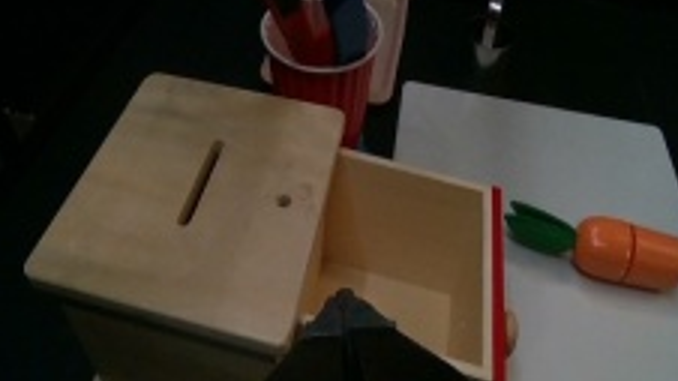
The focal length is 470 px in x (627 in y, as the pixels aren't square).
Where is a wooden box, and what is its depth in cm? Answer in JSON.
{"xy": [190, 253], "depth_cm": 25.8}
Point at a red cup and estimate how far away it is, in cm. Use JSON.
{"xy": [346, 85], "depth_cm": 34.0}
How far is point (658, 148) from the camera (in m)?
0.476
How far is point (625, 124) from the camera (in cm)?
49.4
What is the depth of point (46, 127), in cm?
46.6
